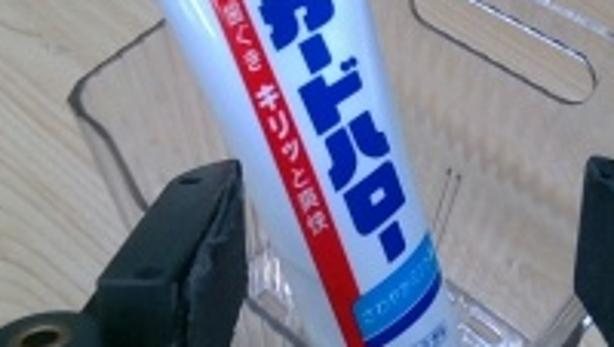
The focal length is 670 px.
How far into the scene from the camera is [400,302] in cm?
16.3

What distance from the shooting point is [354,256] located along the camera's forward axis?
15.4 cm

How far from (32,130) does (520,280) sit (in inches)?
7.92

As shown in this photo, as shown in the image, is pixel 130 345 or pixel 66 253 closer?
pixel 130 345

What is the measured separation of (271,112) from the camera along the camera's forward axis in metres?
0.129

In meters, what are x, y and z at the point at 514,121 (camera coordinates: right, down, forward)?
(0.060, -0.015, 0.188)

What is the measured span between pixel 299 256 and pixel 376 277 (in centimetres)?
2.0

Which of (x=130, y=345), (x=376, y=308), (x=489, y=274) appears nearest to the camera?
(x=130, y=345)

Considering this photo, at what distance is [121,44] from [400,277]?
0.209 metres

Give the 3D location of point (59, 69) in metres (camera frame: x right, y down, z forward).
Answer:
(-0.109, -0.047, 0.305)

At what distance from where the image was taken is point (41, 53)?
31.2cm

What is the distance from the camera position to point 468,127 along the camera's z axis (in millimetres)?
203

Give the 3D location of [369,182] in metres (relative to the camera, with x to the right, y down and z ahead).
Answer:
(0.014, 0.002, 0.150)

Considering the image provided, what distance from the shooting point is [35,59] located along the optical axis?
0.309 m

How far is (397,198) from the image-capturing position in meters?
0.154

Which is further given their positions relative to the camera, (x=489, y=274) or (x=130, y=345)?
(x=489, y=274)

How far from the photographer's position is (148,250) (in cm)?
7.6

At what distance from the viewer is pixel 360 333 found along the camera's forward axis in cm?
16.0

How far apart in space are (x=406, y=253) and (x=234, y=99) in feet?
0.199

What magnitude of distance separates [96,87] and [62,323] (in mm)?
93

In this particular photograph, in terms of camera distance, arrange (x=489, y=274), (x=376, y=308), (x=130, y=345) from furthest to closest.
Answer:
(x=489, y=274) → (x=376, y=308) → (x=130, y=345)

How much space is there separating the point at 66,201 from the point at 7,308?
0.150 feet
